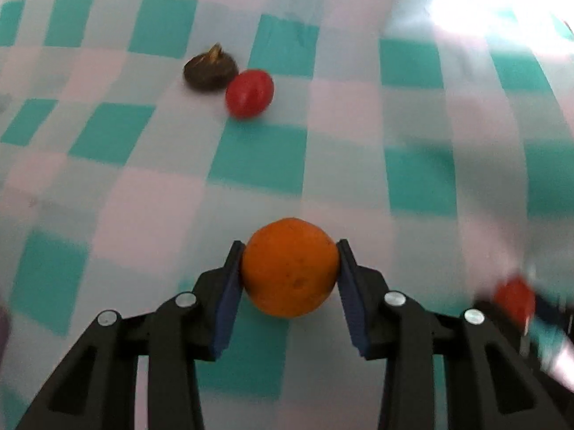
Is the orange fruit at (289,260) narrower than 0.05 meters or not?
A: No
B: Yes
B: Yes
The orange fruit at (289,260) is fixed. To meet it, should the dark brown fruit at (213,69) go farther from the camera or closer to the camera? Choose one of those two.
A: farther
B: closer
B: closer
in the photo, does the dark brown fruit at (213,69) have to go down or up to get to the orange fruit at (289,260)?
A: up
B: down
B: down
